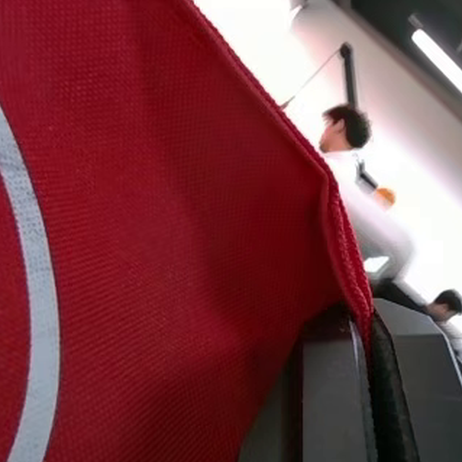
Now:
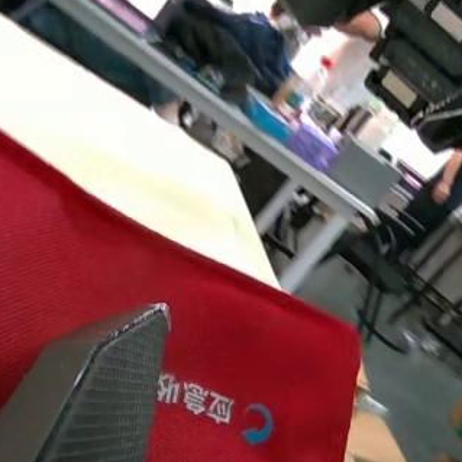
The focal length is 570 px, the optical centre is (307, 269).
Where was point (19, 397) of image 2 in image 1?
on the gripper
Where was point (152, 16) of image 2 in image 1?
hidden
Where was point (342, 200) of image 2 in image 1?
hidden
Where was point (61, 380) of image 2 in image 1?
on the gripper
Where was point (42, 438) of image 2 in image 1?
on the gripper
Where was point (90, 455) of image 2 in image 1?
on the gripper
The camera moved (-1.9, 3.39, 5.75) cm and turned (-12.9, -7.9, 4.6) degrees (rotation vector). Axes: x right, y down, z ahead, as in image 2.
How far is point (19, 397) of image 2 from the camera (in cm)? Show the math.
Same point in image 1: it moves with the camera, so can't triangulate
Depth ≈ 6.6 cm
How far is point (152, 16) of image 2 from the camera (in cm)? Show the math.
Same point in image 1: hidden, so can't triangulate
Depth ≈ 109.4 cm
